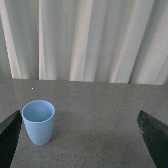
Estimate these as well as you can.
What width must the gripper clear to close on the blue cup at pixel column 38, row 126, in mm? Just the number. 72
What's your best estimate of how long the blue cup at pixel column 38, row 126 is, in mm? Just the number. 117
